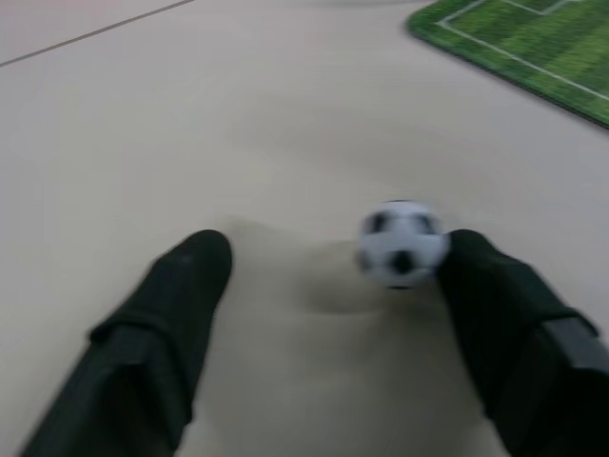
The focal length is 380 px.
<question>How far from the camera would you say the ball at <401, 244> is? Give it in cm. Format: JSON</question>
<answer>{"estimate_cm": 8.9}</answer>
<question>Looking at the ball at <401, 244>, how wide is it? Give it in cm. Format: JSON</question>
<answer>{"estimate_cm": 2.1}</answer>
